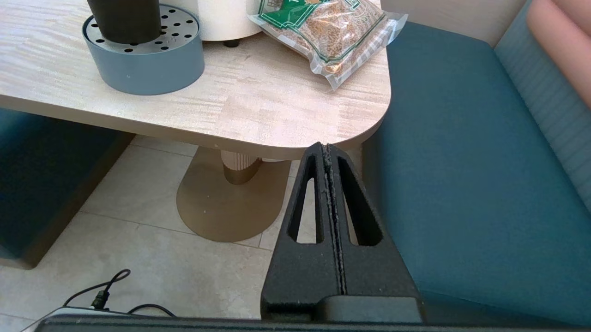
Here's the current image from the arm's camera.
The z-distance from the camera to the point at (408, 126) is 82.0 cm.
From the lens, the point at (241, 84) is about 36.5 cm away.
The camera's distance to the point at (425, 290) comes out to 55.5 cm.
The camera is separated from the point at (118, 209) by 100.9 cm.
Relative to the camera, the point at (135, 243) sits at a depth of 94.6 cm.
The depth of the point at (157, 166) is 113.4 cm.
